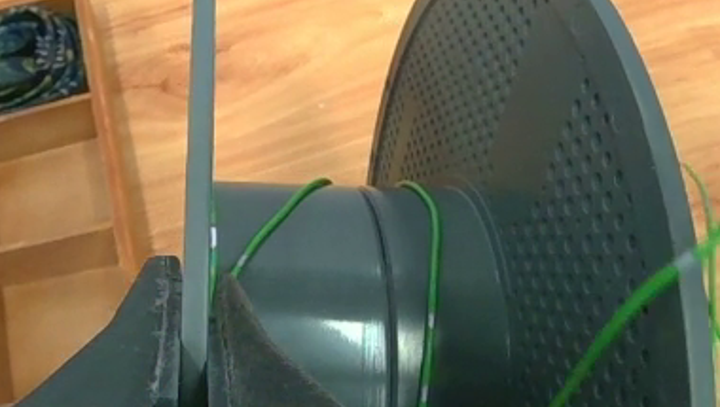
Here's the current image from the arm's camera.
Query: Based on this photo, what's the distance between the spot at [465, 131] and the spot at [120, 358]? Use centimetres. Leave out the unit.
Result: 11.1
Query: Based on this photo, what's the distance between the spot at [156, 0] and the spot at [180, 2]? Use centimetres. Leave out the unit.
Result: 1.8
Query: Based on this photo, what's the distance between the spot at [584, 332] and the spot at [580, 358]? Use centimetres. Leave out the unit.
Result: 0.4
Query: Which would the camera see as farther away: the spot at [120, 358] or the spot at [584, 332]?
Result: spot at [584, 332]
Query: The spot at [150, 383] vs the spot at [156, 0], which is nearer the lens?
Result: spot at [150, 383]
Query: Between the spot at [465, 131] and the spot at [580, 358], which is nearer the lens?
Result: spot at [580, 358]
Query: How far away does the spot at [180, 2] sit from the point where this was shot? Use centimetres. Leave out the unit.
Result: 54.5
